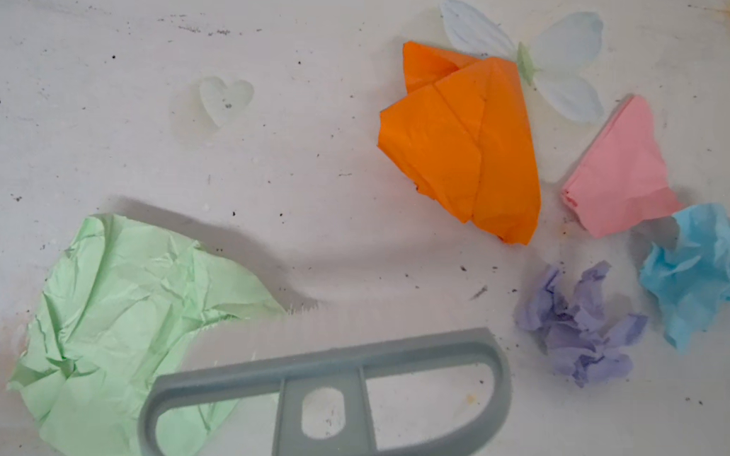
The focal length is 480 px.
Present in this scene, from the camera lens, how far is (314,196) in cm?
26.5

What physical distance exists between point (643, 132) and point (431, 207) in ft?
0.43

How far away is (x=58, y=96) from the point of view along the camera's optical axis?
0.902ft

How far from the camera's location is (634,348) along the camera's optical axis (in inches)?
9.85

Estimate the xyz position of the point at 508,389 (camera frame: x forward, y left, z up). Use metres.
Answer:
(0.117, -0.034, -0.037)

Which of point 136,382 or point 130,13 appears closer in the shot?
point 136,382

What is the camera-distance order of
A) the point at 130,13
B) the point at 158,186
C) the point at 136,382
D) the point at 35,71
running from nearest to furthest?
1. the point at 136,382
2. the point at 158,186
3. the point at 35,71
4. the point at 130,13

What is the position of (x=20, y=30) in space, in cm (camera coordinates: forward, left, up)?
(29.0, 22.2, 11.9)

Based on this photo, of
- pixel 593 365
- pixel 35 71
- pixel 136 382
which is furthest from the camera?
pixel 35 71

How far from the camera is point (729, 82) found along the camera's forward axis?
0.32 metres

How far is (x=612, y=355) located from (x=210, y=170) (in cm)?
22.3

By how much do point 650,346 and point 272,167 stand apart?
0.707ft

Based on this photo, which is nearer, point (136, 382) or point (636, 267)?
point (136, 382)

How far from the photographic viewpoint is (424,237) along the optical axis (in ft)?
0.86

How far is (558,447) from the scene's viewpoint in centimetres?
23.0

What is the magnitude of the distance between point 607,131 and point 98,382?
301 mm

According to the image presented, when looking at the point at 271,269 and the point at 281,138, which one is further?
the point at 281,138

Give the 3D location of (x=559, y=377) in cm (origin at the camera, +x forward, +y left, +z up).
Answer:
(24.2, -9.4, -6.9)

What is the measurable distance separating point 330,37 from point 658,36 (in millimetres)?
210

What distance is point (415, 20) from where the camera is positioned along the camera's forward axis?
315 millimetres

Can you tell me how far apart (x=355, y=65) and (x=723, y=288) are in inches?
8.73

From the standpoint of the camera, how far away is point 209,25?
302 mm

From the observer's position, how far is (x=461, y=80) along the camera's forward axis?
265mm
